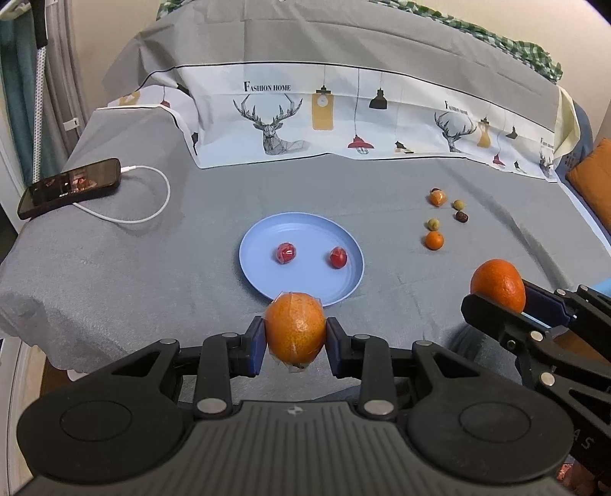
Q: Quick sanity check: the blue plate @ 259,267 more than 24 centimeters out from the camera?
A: yep
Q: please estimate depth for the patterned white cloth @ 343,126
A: 75.2 centimeters
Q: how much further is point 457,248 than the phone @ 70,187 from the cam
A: 24.8 centimeters
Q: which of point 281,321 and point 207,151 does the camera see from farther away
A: point 207,151
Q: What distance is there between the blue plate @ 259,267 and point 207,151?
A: 37.8 centimeters
